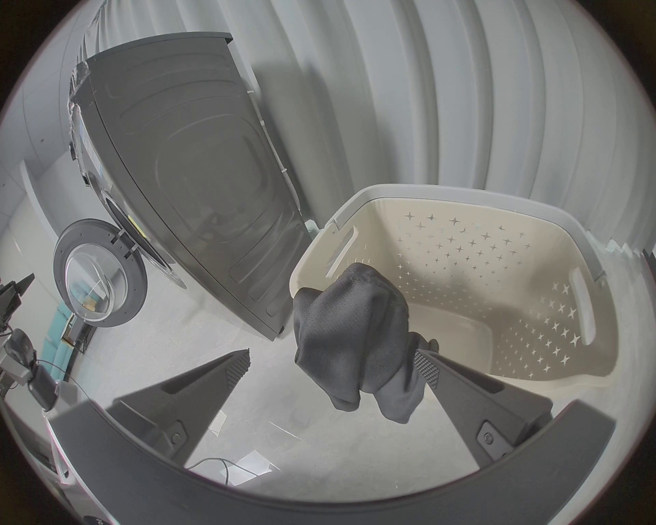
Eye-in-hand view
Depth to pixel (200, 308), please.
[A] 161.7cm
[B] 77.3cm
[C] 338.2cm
[B] 77.3cm

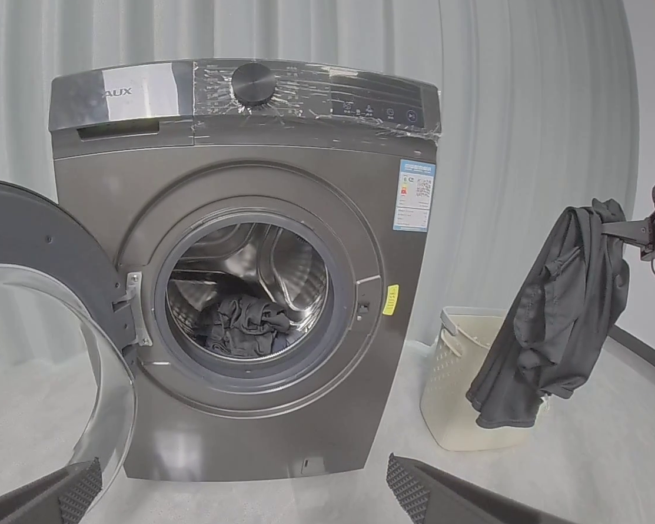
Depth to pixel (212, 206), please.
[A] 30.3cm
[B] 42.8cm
[B] 42.8cm

